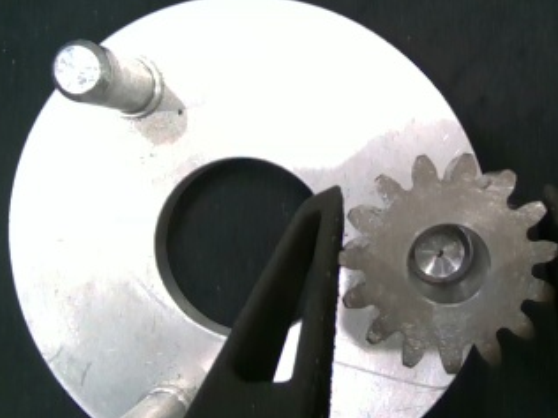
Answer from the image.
Let me check the distance from the carrier pin @ (444, 253) to pixel (511, 298). Round it.
0.02 meters
How much further from the lens than pixel (269, 306) is the carrier pin @ (444, 253)? Round it.
0.02 meters
Estimate the real-world distance between pixel (320, 351) and pixel (18, 104). Round it.
0.14 meters
Which of pixel (149, 164) and pixel (407, 272) is at the greater distance from the camera?
pixel (149, 164)
Tell me how far into the scene pixel (511, 298) sits, measured from the camera. Round it.
0.10 meters
what is distance of pixel (320, 351) to the camera
Round it.
0.08 meters
Say how far pixel (0, 74) is from pixel (149, 164). Round it.
0.05 meters
